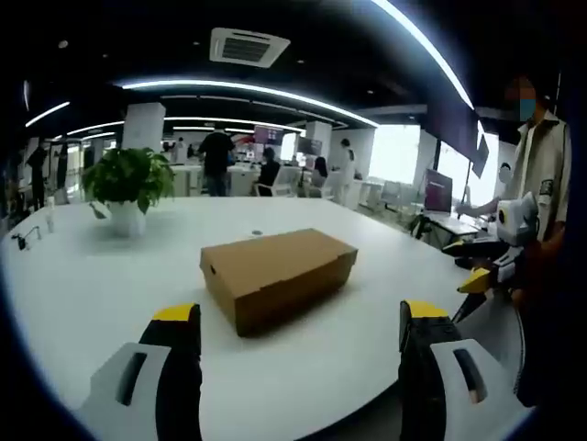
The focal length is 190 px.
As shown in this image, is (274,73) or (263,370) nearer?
(263,370)

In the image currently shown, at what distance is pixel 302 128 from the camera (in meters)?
6.58

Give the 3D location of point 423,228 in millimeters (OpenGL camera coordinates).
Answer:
(762, -57, -1032)

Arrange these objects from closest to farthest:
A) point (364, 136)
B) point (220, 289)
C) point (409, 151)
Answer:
1. point (220, 289)
2. point (409, 151)
3. point (364, 136)

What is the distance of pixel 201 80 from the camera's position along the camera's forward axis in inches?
109.35

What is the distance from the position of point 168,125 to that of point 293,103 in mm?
4208

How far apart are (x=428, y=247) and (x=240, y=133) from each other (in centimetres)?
662.9

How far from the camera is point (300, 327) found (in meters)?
0.30

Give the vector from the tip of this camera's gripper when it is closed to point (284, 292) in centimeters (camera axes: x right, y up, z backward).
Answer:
(-2.3, -6.8, -17.1)

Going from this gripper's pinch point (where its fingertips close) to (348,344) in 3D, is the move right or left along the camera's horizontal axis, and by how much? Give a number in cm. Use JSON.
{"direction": "right", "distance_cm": 8.2}

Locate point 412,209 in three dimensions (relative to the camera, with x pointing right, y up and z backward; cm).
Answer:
(154.4, 12.7, -236.8)

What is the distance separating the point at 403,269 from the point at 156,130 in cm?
598.0

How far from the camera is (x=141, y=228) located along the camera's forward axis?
0.51 m

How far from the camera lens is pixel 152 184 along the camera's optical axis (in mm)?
479

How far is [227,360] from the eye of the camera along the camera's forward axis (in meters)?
0.21

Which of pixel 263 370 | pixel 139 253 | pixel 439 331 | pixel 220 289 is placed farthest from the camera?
pixel 139 253

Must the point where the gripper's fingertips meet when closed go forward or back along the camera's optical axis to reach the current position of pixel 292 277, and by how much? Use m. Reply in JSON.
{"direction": "forward", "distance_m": 0.172}

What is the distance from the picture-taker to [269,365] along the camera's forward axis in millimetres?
217

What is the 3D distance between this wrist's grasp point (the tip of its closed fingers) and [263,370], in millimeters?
188

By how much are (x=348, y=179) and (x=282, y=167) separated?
1.54 m

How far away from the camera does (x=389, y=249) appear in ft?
2.24

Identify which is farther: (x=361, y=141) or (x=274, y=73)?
(x=361, y=141)

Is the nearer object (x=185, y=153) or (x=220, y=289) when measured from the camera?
(x=220, y=289)

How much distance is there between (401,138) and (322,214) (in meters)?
5.10

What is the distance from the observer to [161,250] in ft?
1.47

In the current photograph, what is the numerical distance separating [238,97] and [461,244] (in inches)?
225.23

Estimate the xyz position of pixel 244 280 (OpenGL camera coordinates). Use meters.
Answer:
(-0.083, -0.091, -0.268)
